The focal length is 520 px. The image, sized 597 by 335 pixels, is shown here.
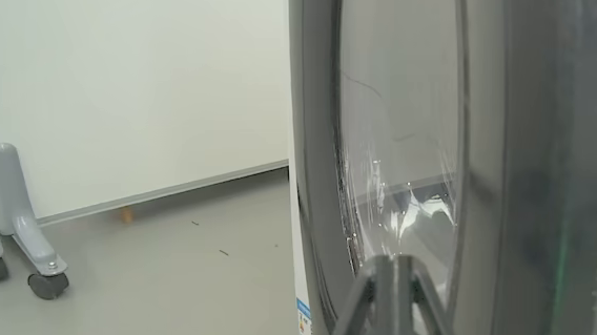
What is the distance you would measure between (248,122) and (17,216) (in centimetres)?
51.9

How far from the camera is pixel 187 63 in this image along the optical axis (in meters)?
1.191

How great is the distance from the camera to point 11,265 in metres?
1.145

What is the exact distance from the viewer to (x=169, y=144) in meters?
1.193

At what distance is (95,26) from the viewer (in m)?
1.081

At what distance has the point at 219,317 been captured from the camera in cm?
93.0

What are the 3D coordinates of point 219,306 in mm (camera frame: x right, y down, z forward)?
(-155, 262, 973)

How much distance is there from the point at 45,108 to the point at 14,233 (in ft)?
0.802

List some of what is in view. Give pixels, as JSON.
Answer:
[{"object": "door", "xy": [531, 163]}]

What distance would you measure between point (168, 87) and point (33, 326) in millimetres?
540

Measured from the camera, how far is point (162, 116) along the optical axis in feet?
3.852

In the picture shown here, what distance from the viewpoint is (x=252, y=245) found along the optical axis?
1.226 m

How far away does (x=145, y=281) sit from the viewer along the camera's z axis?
42.81 inches

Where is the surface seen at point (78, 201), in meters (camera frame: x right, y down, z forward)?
(-0.442, 0.073, 1.103)

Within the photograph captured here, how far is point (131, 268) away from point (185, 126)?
33.0 centimetres
